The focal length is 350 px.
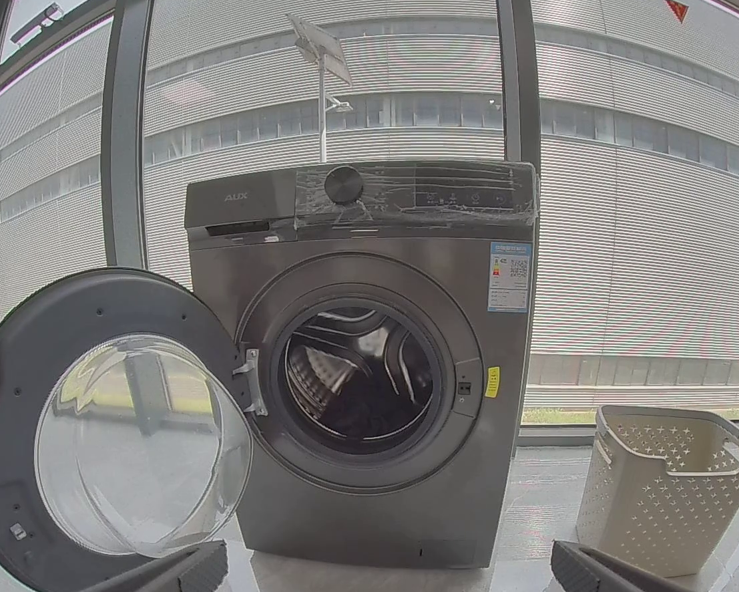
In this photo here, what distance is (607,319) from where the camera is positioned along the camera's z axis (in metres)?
1.11

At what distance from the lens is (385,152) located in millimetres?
1187

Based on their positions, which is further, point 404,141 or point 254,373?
point 404,141

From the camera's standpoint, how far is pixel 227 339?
0.56 m

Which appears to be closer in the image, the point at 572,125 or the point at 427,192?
the point at 427,192

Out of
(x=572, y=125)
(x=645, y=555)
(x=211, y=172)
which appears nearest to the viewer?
(x=645, y=555)

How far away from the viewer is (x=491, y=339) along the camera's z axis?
1.791 ft

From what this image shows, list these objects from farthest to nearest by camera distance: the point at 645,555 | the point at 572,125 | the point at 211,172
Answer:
1. the point at 211,172
2. the point at 572,125
3. the point at 645,555

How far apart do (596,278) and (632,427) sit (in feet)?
1.87

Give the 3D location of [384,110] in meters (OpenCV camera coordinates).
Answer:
(0.049, -0.646, 1.170)

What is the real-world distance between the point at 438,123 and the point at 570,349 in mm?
911

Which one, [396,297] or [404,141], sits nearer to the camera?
[396,297]

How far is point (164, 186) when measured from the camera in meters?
1.31

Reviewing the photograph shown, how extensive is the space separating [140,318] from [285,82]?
43.61 inches

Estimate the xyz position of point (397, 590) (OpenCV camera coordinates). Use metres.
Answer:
(0.058, 0.623, 0.575)

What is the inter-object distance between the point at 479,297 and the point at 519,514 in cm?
69.0

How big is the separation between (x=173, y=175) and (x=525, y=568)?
175.3 centimetres

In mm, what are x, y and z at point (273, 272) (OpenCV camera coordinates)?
(-160, -41, 579)

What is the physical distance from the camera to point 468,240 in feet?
1.74

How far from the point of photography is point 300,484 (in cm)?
62.7

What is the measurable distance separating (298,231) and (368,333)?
0.20 meters

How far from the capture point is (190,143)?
1.27 metres

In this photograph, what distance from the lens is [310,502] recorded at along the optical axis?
2.070 ft
